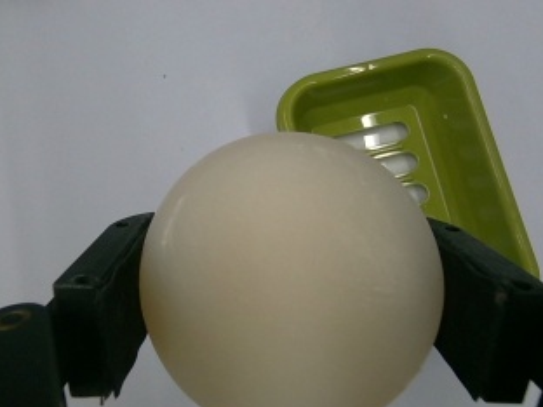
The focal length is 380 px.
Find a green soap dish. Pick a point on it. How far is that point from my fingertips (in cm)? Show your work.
Where the fingertips would meet: at (272, 230), depth ≈ 11.2 cm
Green soap dish: at (475, 112), depth ≈ 17.0 cm
Ahead = object depth - fingertip depth = 17.0 - 11.2 = 5.8 cm
Right of the fingertips ≈ 9.7 cm
Down from the fingertips ≈ -5.0 cm
Total distance = sqrt(ahead^2 + right^2 + down^2) = sqrt(5.8^2 + 9.7^2 + (-5.0)^2) = 12.4 cm
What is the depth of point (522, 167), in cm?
20.0
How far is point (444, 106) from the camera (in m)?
0.185
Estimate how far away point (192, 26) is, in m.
0.224
